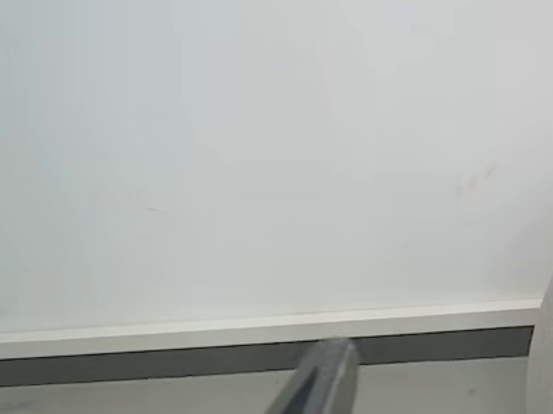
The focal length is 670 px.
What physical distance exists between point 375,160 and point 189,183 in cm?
16.6

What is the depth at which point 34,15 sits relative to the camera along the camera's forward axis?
1.993 ft

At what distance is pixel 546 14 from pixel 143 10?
30.7 cm

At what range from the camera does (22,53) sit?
2.053ft

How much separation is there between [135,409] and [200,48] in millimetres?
377

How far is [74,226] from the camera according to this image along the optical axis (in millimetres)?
700

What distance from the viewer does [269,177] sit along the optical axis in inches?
24.91

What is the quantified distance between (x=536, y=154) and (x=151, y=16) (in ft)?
1.053

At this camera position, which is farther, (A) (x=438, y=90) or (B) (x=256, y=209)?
(B) (x=256, y=209)

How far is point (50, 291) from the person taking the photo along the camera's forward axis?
0.745 metres

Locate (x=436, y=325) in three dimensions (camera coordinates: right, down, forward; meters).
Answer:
(0.154, 0.116, 0.659)

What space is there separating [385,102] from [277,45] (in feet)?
0.303

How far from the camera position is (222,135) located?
62.3 cm

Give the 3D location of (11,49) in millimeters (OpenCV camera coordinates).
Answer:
(-196, -117, 625)

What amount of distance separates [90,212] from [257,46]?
0.749 ft

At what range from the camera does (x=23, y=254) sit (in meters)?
0.728

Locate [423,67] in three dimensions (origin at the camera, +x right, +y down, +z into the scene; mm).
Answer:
(115, -114, 553)

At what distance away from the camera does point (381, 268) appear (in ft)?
2.150

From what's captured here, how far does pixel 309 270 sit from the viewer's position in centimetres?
67.4
